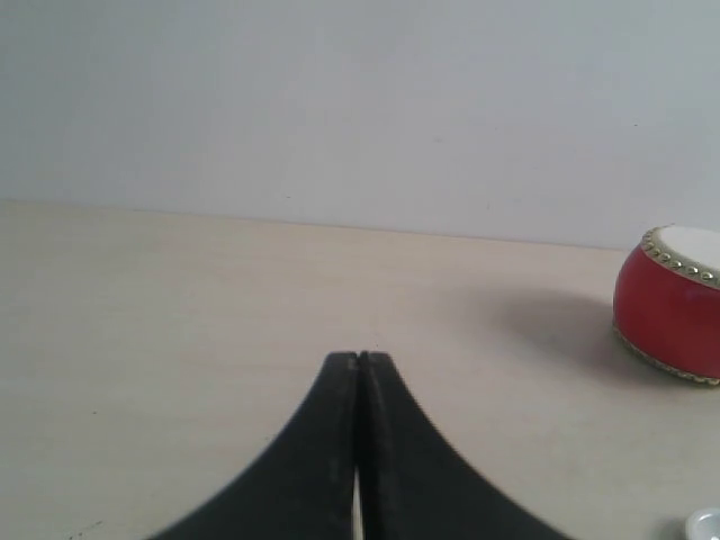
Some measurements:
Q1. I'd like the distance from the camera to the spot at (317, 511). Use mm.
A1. The spot at (317, 511) sits about 63 mm away.

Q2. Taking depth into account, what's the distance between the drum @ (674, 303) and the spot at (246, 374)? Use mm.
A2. My estimate is 357 mm.

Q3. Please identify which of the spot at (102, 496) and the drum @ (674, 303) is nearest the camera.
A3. Going with the spot at (102, 496).

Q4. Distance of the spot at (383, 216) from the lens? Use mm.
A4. The spot at (383, 216) sits about 711 mm away.

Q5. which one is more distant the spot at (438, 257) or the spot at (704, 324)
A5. The spot at (438, 257).

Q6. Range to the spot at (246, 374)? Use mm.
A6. 437 mm from the camera.

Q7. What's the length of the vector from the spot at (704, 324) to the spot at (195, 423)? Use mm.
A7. That's roughly 404 mm.

